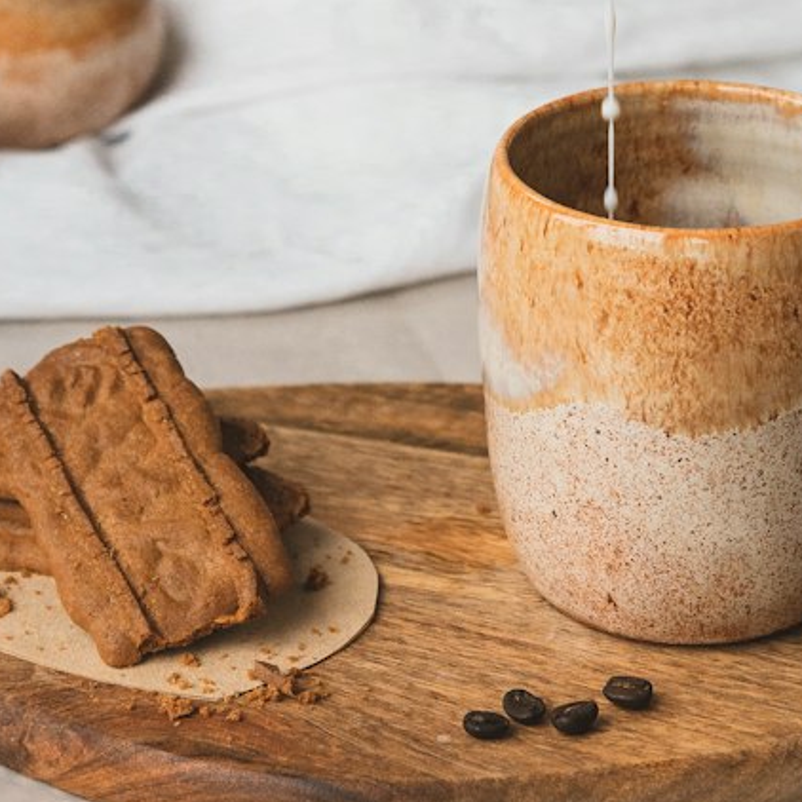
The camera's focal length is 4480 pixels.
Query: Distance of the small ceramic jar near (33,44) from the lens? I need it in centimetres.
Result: 113.5 centimetres
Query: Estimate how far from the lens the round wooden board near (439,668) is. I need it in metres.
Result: 0.818 metres
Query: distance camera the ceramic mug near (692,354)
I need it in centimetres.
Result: 79.3 centimetres
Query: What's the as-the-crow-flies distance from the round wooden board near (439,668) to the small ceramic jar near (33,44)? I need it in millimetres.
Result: 346 millimetres
